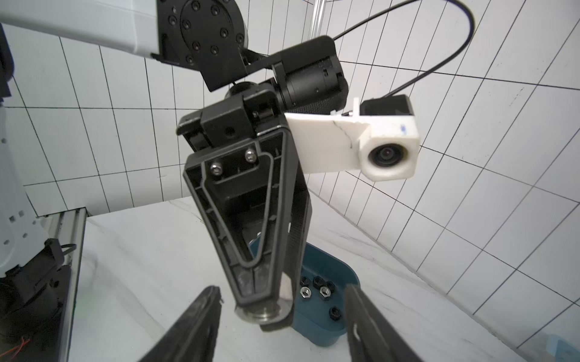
Laterally, the silver nut seen at (325,292) lies away from the gripper tips by 9.7 centimetres right.
In the pointing direction, the distance still to close between the jaws and the silver nut seen at (325,292) is 25.0 centimetres.
